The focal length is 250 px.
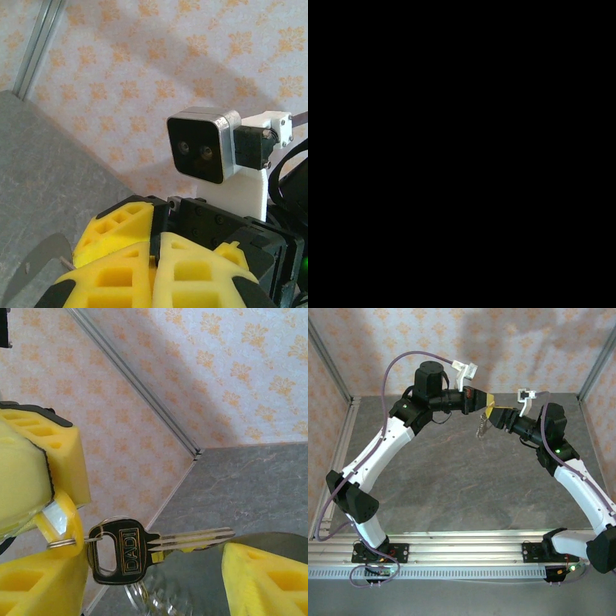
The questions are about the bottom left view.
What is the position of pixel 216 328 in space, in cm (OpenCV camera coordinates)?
(13.1, -27.9, 51.9)

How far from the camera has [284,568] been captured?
0.234 feet

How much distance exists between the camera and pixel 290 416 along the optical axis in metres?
0.57

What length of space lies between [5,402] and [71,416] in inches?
25.74

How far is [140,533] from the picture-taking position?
10.4cm

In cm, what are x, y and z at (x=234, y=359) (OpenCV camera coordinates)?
(17.8, -22.7, 55.1)

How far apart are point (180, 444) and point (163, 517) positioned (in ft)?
0.98

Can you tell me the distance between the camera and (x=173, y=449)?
0.93m

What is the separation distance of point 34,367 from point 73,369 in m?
0.11

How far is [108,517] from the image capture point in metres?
0.81

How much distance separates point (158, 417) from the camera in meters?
0.89

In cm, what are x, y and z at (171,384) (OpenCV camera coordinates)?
(5.2, -23.7, 75.9)

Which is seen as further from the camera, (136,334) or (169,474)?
(169,474)

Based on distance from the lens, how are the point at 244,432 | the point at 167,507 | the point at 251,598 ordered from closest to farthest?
the point at 251,598
the point at 244,432
the point at 167,507

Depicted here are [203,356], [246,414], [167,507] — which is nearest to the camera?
[203,356]

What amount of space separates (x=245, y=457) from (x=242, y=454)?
0.02 m

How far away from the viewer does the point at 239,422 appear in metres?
0.70

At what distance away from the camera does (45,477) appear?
0.232 feet

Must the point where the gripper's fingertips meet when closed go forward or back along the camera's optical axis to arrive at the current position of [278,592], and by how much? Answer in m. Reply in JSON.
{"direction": "back", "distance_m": 0.034}

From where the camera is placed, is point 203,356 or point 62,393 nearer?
point 203,356

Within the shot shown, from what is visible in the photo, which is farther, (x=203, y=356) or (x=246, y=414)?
(x=246, y=414)

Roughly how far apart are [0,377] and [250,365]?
62.3cm

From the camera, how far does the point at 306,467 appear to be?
1.772 feet

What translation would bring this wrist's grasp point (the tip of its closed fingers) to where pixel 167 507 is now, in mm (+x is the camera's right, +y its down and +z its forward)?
(43, 110, 697)

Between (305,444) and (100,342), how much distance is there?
64.1 centimetres

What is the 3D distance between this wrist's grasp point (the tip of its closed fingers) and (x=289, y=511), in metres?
0.49

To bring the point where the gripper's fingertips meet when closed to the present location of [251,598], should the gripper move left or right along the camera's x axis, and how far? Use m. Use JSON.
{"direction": "right", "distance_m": 0.026}
